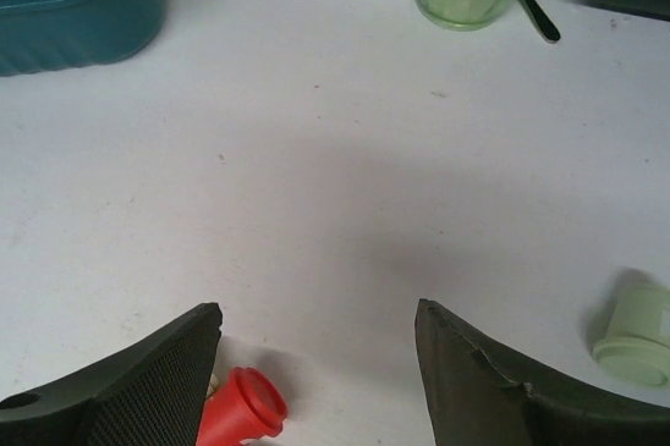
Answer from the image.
Query: How long is a straight line from the fingertips to the green cup at (636, 352)?
Result: 6.4 inches.
